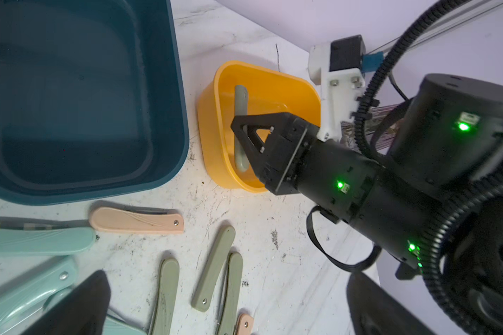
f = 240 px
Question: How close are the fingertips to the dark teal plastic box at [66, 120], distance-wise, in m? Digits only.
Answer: 0.227

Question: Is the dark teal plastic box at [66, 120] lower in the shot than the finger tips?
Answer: no

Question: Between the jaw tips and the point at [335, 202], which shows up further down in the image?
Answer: the jaw tips

